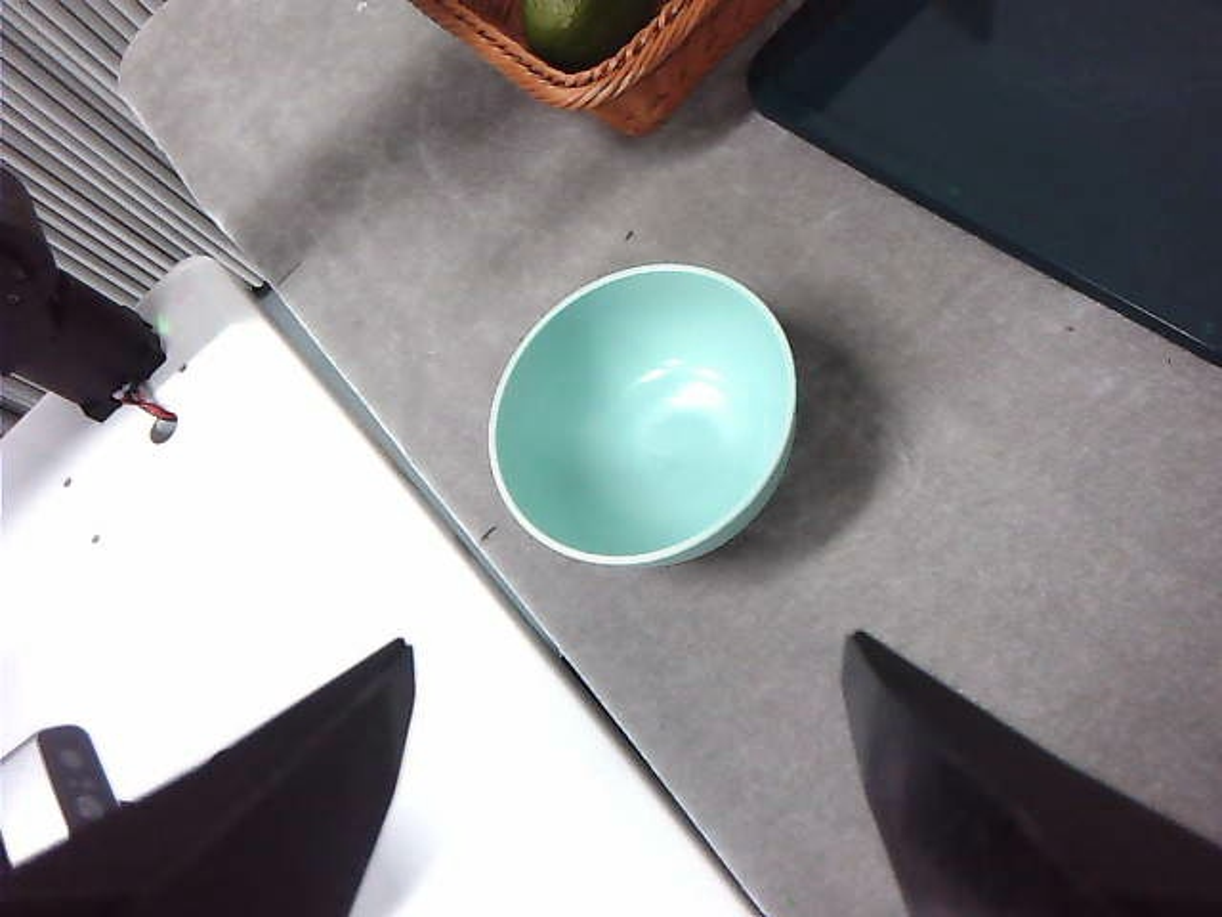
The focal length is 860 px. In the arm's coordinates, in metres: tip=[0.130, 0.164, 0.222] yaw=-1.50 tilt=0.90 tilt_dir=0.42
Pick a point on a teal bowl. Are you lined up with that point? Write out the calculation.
Teal bowl: pixel (642, 425)
Where the gripper would land if it went straight down: (860, 788)
Offset right in the image ~ -0.072 m
Offset up in the image ~ 0.146 m
Image right, in the arm's axes = (cos(yaw), sin(yaw)) = (cos(-1.50), sin(-1.50)) = (0.071, -0.997)
Image up, in the arm's axes = (-sin(yaw), cos(yaw)) = (0.997, 0.071)
Move = offset right * image right + offset up * image up = -0.072 * (0.071, -0.997) + 0.146 * (0.997, 0.071) = (0.140, 0.082) m
New position = tip + move = (0.130, 0.164) + (0.140, 0.082) = (0.270, 0.246) m
Length of the move = sqrt(0.140**2 + 0.082**2) = 0.162 m
Lined up (within 0.02 m)? 0.162 >= 0.02, so no
